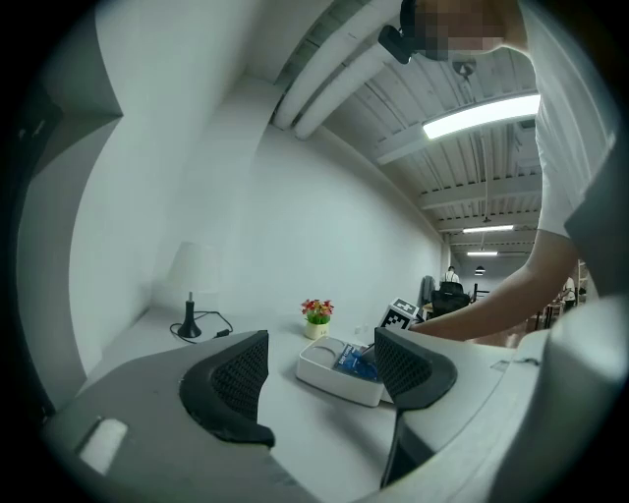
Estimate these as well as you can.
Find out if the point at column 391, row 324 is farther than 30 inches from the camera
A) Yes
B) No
B
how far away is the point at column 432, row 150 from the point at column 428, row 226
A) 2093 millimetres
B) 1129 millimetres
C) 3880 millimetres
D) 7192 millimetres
A
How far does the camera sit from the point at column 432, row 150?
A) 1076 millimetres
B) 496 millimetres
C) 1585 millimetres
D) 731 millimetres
C
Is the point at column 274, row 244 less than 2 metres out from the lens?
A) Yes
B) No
A
